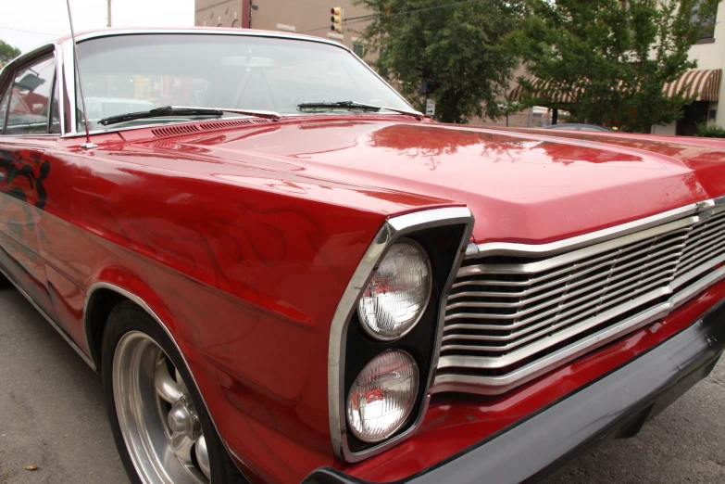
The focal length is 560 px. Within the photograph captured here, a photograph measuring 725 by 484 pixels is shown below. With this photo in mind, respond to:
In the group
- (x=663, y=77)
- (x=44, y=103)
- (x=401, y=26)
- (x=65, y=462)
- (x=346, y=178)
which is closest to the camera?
(x=346, y=178)

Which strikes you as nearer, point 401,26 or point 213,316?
point 213,316

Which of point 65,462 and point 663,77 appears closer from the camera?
point 65,462

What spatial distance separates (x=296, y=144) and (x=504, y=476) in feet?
4.16

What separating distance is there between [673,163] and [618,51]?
12559 millimetres

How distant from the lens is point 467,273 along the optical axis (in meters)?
1.22

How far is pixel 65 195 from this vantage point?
2.01 m

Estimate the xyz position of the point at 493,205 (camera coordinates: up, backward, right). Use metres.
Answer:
(0.08, -1.28, 0.30)

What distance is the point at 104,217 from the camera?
1.74m

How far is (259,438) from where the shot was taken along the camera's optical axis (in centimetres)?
123

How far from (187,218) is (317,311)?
0.51 metres

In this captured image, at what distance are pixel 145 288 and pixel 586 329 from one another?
1.18 meters

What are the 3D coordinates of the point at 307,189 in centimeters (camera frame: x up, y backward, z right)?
(11, -121, -12)

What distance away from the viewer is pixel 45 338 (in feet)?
11.0

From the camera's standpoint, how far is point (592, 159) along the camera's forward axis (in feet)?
5.74

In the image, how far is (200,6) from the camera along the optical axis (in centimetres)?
2814

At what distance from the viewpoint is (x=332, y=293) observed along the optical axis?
1024mm

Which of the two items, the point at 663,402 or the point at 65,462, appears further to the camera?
the point at 65,462

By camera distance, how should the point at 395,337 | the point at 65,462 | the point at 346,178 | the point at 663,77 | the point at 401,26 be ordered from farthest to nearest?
the point at 401,26 → the point at 663,77 → the point at 65,462 → the point at 346,178 → the point at 395,337

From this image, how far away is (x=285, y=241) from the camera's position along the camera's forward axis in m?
1.12

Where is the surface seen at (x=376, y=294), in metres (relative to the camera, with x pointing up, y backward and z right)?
(-0.10, -1.08, 0.03)

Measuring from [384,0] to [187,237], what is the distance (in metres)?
21.5

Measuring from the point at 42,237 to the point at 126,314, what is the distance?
0.93m
